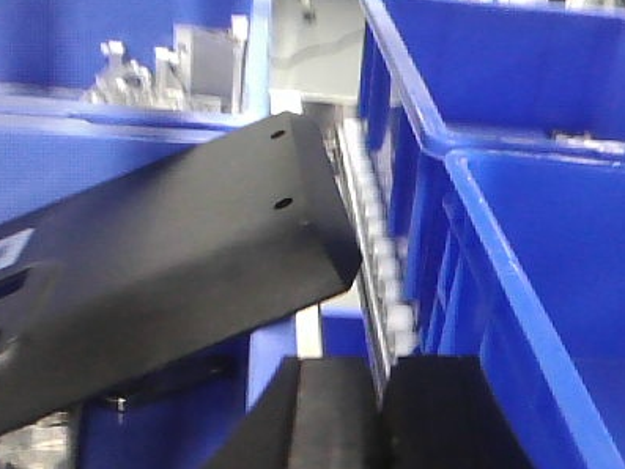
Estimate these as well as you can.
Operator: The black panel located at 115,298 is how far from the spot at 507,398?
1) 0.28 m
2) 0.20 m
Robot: 2
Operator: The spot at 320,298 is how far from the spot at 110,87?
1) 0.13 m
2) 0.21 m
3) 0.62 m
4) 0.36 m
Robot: 3
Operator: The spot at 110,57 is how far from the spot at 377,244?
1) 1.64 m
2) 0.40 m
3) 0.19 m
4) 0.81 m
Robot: 2
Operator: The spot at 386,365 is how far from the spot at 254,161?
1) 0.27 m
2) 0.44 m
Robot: 1
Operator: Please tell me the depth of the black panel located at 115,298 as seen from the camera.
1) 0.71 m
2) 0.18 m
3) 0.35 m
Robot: 3
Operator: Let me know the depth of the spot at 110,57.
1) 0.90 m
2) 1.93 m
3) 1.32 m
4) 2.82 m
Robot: 1
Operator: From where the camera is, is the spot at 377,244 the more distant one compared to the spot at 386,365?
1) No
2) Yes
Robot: 2
